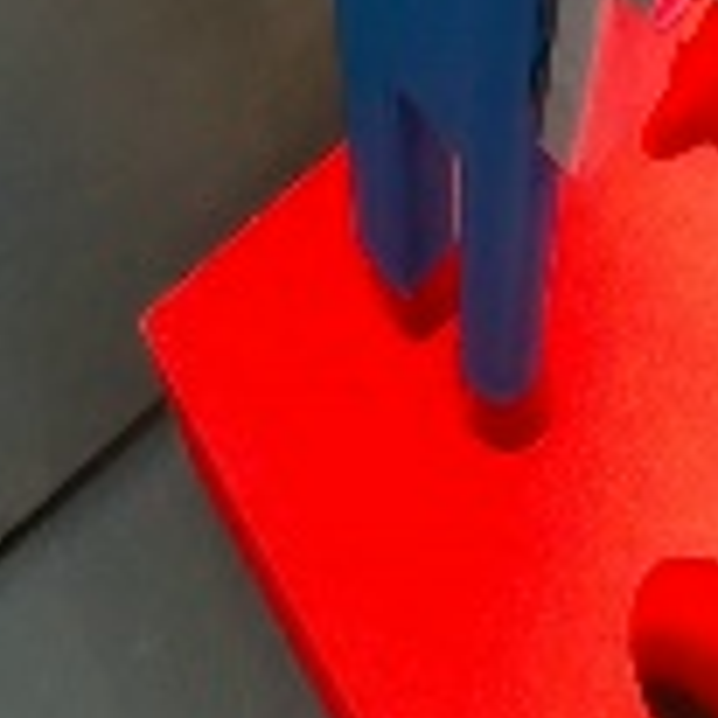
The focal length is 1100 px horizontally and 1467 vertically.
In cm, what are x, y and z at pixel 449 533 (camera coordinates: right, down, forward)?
(1.6, 2.2, 19.1)

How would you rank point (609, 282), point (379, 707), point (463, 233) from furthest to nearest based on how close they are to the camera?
point (609, 282), point (379, 707), point (463, 233)

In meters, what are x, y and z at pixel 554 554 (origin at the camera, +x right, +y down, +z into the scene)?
(0.033, 0.024, 0.187)

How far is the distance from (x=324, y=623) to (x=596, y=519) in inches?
1.88

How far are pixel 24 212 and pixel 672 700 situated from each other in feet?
0.502

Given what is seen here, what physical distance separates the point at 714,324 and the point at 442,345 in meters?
0.050

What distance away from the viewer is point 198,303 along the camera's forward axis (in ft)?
0.704

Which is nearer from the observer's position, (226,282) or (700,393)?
(700,393)

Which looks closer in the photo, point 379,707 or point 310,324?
point 379,707

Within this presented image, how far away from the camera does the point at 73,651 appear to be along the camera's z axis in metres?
0.243

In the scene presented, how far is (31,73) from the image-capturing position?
235 millimetres

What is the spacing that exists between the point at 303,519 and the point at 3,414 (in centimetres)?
8.5

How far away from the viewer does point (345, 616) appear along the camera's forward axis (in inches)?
7.37

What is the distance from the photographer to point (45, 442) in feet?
0.815

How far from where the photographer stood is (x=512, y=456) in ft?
0.640

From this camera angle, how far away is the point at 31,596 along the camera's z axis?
24.9 cm

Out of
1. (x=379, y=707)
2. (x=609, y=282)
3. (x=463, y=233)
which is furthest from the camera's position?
(x=609, y=282)

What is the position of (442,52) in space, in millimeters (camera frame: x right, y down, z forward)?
(11, -29, 134)

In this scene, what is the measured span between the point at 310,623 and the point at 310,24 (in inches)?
4.58

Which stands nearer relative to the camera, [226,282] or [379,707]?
[379,707]

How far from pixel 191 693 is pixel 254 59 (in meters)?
0.106

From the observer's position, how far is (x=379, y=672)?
18.3 cm

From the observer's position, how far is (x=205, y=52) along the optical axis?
248 mm
